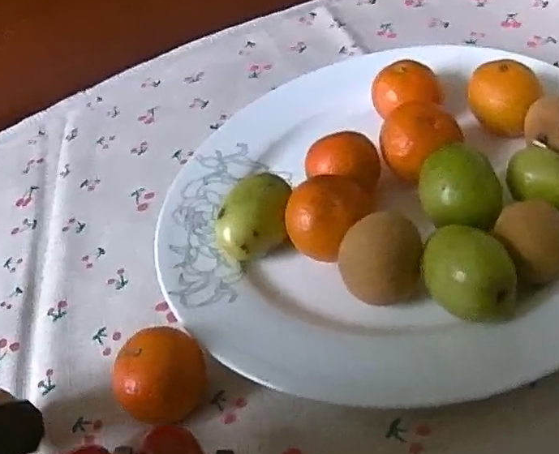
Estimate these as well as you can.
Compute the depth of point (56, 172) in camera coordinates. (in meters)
0.34 meters
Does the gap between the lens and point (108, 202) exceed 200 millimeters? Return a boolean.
true
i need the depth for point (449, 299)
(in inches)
7 inches
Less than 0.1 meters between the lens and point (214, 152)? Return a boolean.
false
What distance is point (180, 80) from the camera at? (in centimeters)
37 centimeters
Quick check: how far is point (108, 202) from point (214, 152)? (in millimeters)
64 millimeters
